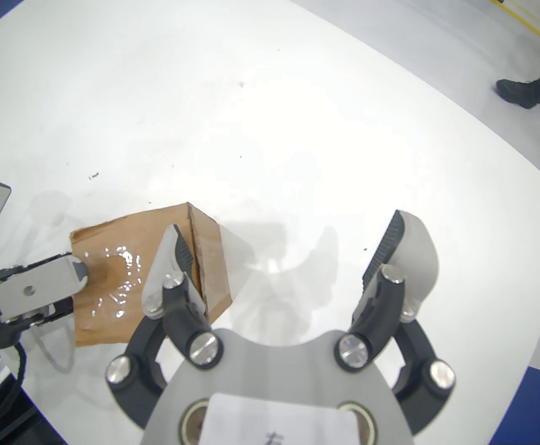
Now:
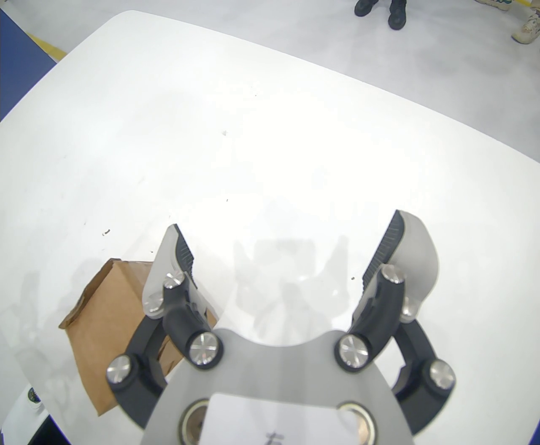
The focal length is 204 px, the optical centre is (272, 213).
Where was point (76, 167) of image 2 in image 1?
[59, 99]
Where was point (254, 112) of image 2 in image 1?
[276, 67]
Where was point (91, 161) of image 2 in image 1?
[79, 93]
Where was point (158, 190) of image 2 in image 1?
[161, 136]
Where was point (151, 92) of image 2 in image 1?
[158, 26]
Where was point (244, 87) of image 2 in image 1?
[266, 38]
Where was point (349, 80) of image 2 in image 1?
[376, 54]
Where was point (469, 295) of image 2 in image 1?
[466, 274]
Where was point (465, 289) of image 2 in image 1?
[463, 269]
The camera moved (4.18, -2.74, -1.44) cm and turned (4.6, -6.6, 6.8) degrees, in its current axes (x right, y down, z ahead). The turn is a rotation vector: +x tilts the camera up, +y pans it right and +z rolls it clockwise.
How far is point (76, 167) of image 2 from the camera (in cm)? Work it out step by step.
Match in image 1: (59, 99)
Lens distortion: too large to triangulate
Depth ≈ 30.3 cm
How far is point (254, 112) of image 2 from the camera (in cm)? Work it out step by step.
Match in image 1: (276, 67)
Lens distortion: small
With the camera's turn undone = (276, 67) rotated by (-4.6, 6.6, -6.8) degrees = (283, 89)
Shift in x = 283 - 254 = 29 px
Pixels from centre = 283 - 272 = 11 px
Depth = (focal length × move right - pixels from centre × move ahead) / shift = (204 × 4.18 - 11 × (-1.44)) / 29 = (852.72 - (-15.84)) / 29 = 868.56 / 29 = 30.0 cm
